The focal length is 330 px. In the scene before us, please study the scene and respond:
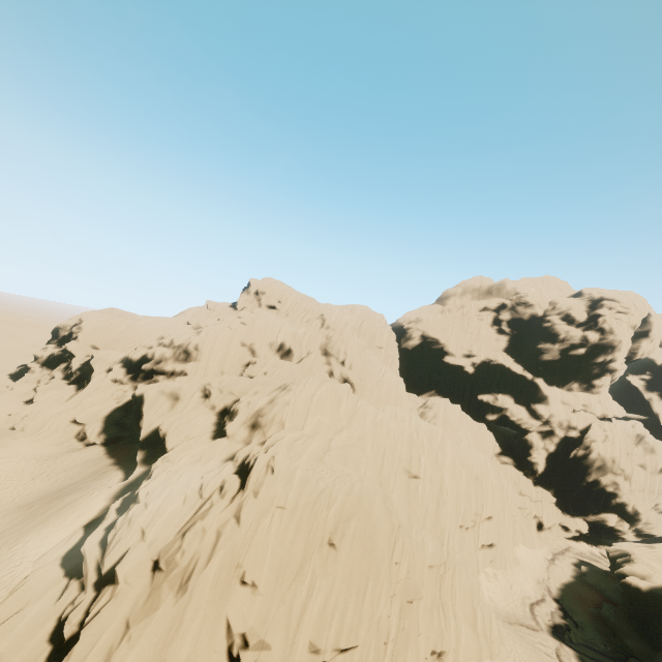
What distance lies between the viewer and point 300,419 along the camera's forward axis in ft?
77.3

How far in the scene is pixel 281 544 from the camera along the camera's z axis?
49.9 feet

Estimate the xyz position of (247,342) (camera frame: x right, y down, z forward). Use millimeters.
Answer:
(-10668, 1524, 42406)

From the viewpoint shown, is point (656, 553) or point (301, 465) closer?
point (301, 465)

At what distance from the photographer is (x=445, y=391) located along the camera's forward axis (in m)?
59.2

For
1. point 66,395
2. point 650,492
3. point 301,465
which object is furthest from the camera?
point 650,492

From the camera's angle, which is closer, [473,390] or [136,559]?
[136,559]

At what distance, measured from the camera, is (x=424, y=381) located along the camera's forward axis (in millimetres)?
61156

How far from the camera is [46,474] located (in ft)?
90.2

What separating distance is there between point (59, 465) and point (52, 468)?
21.5 inches

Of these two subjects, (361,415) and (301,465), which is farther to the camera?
(361,415)

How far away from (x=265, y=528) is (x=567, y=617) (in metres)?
32.8

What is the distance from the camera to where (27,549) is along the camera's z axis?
18406 millimetres

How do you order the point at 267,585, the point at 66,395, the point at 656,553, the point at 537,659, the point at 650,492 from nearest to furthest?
the point at 267,585 → the point at 537,659 → the point at 656,553 → the point at 66,395 → the point at 650,492

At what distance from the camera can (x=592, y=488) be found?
46.2 metres

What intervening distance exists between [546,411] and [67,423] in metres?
63.0

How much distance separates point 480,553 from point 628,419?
47.0m

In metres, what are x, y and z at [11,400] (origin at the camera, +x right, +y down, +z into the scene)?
(-44.20, 9.67, 45.84)

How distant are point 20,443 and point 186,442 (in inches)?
818

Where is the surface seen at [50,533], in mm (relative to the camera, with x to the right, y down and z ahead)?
(-16651, 11990, 19625)

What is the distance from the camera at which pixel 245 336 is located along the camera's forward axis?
4247cm

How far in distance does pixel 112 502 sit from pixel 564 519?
2154 inches

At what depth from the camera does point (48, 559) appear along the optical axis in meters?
17.9
